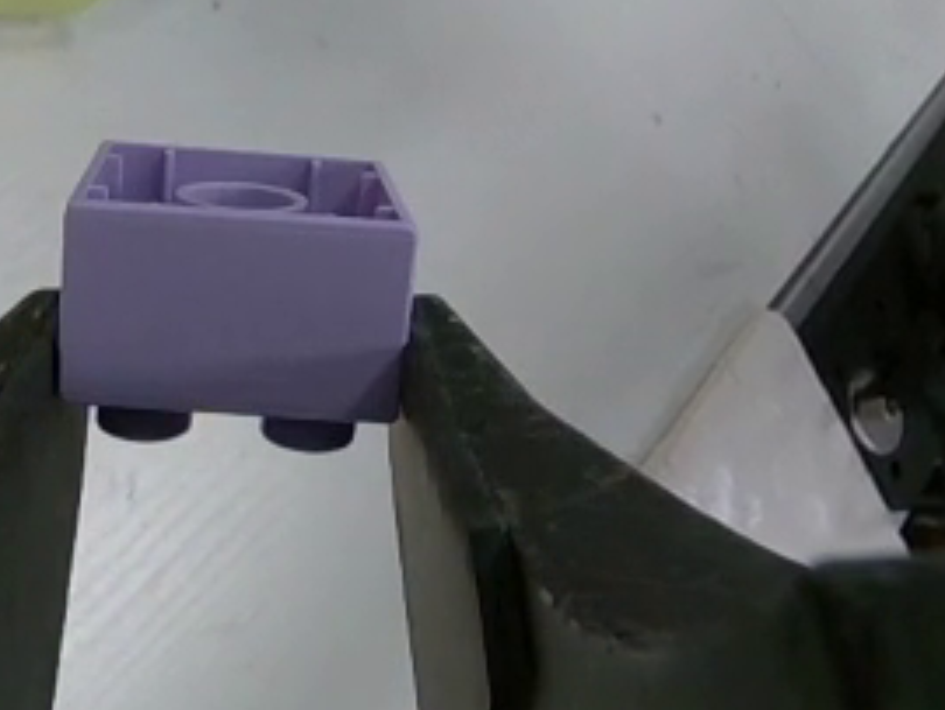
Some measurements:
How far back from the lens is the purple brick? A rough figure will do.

roughly 126 millimeters

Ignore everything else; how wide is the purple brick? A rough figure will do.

roughly 32 millimeters

